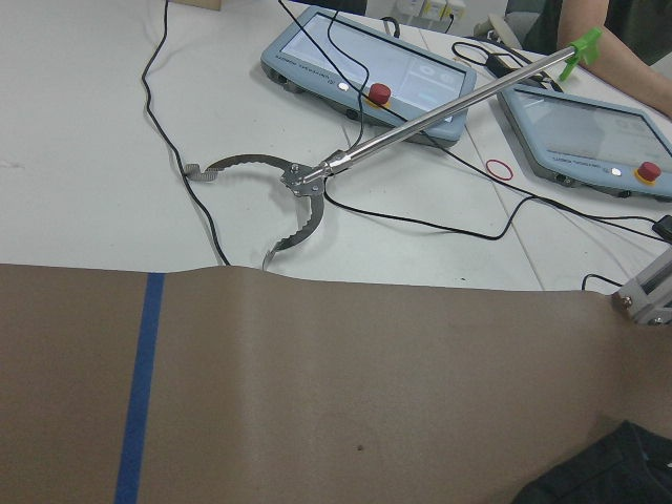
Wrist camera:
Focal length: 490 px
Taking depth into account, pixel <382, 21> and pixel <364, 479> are eight hundred thirty-one millimetres apart.
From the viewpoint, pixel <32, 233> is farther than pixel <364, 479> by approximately one hundred sixty-two millimetres.
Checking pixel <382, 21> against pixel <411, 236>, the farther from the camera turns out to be pixel <382, 21>.
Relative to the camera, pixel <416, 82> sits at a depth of seven hundred twenty-eight millimetres.
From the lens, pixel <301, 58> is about six hundred eighty-four millimetres away.
